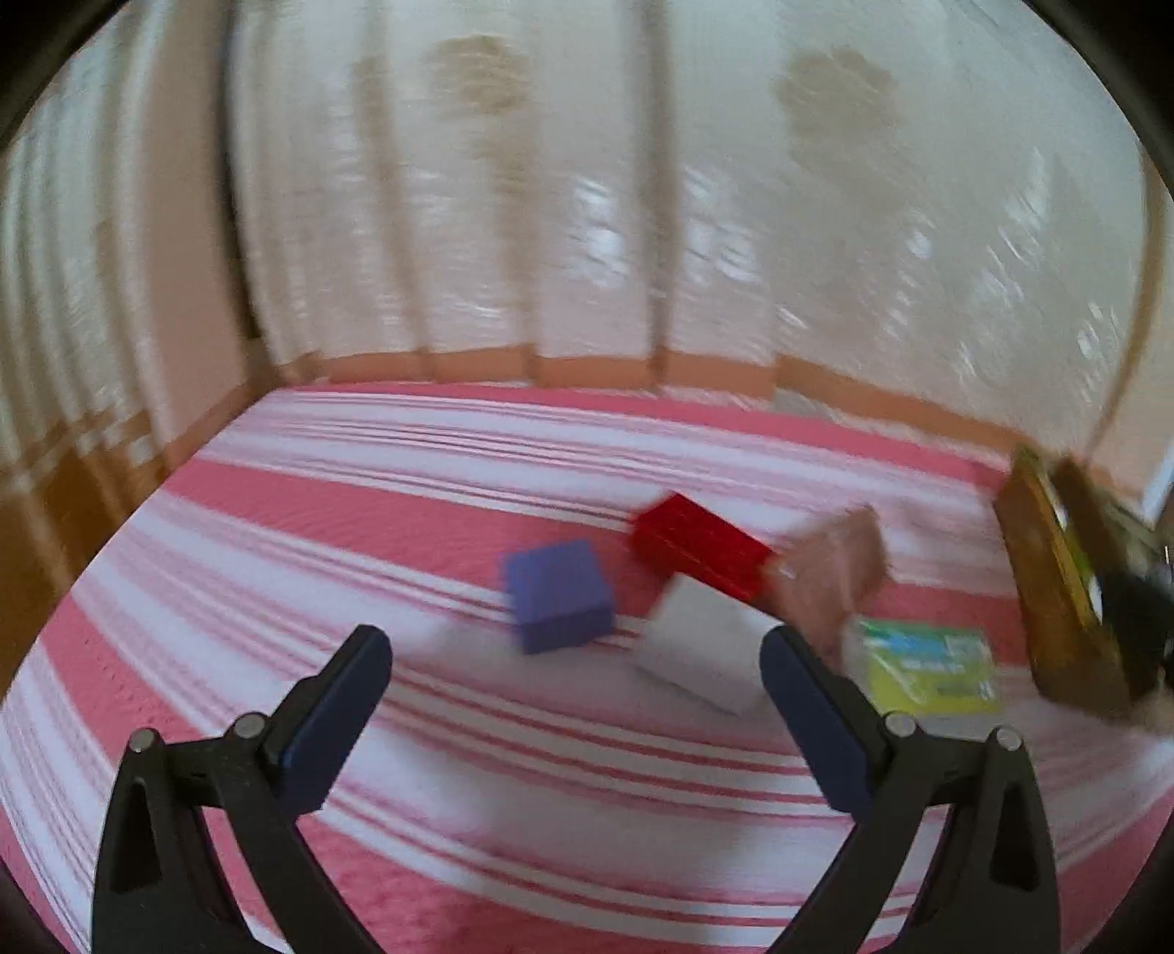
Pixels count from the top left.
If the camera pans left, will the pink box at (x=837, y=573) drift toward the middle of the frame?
no
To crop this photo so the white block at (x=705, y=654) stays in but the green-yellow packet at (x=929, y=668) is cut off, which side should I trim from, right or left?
right
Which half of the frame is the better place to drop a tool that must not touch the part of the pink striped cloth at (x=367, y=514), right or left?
right
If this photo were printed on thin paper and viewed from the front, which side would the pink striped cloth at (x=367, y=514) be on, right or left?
left
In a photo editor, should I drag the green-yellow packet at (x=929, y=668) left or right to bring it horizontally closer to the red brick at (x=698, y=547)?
left
